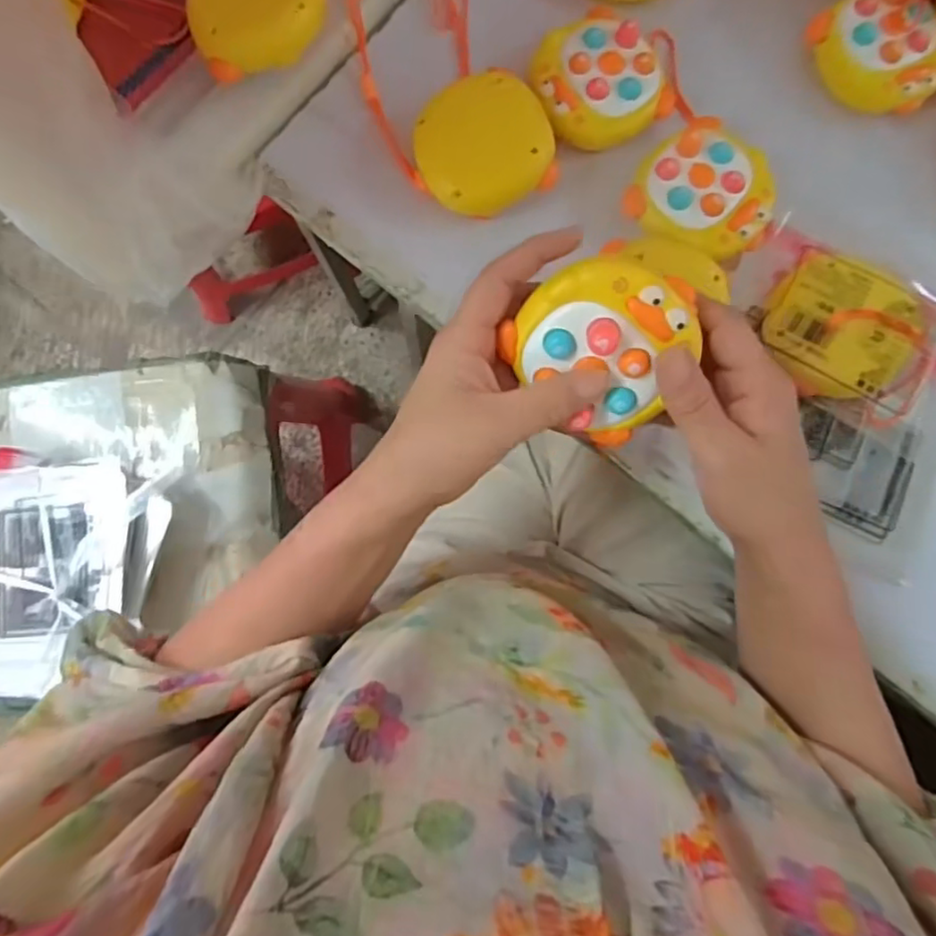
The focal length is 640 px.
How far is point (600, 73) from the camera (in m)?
0.41
